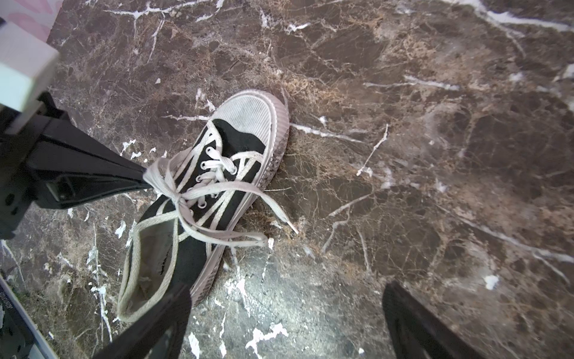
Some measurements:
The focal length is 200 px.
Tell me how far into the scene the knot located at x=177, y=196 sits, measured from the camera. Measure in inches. Around 7.2 inches.
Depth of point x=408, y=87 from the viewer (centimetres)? Around 19.7 centimetres.
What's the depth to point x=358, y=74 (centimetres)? Around 21.4 centimetres.
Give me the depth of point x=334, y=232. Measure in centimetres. Around 20.1 centimetres.
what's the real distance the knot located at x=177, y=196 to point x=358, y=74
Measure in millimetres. Around 215 millimetres.
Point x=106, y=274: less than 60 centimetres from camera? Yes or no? Yes.
